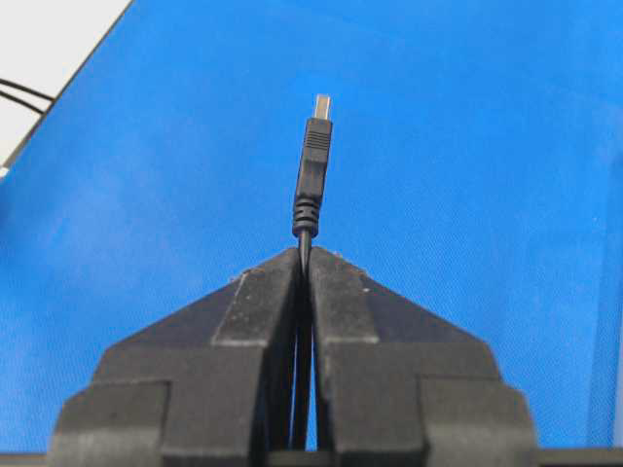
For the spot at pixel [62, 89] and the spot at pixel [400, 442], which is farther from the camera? the spot at pixel [62, 89]
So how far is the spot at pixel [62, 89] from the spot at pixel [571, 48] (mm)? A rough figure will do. 278 mm
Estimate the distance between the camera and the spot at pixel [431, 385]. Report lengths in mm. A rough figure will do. 82 mm
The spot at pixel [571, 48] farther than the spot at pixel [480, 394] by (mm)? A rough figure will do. 273 mm
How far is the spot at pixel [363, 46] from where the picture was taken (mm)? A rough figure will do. 351 mm
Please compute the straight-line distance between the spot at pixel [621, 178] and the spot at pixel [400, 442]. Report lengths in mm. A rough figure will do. 272 mm
